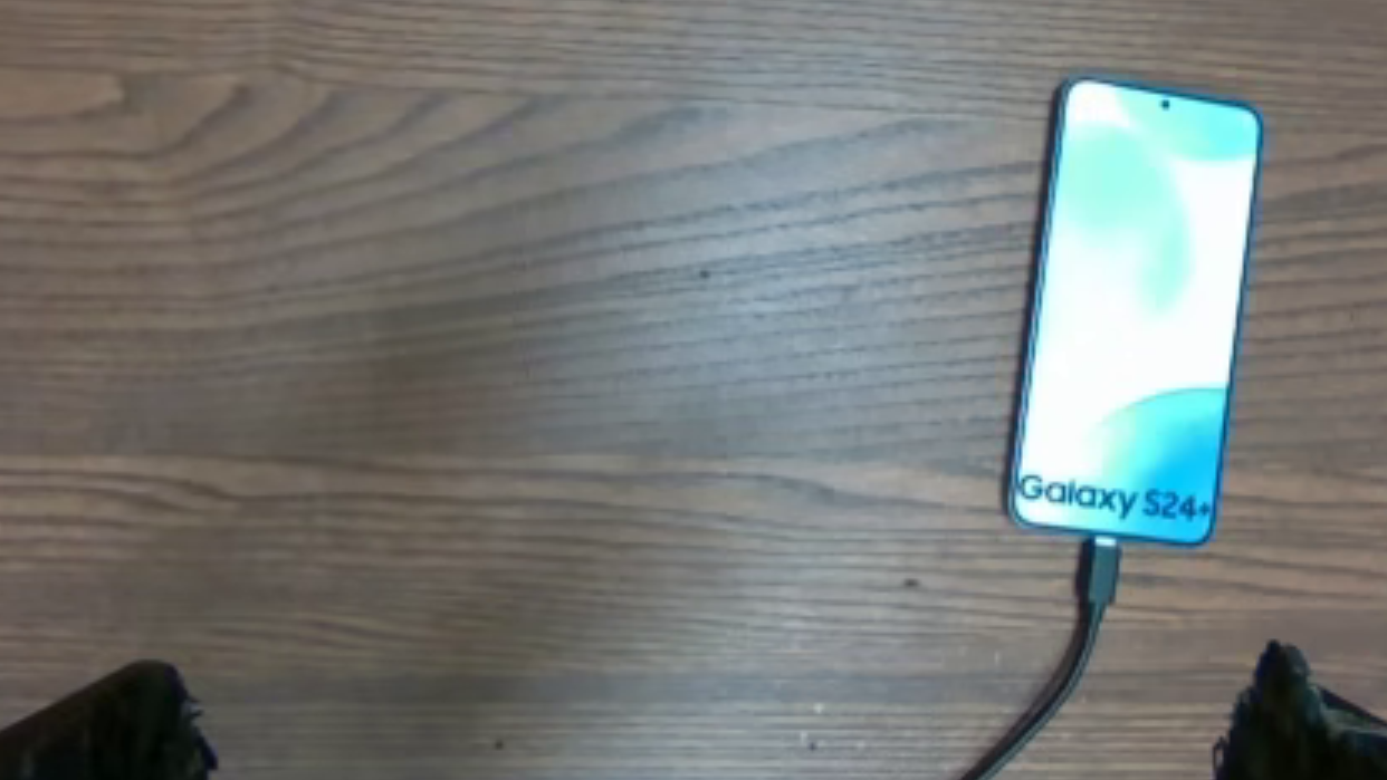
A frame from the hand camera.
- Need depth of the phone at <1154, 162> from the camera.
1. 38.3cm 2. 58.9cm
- 1
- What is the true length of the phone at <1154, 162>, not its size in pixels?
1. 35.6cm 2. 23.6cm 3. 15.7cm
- 3
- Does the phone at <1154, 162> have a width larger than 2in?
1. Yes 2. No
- 1
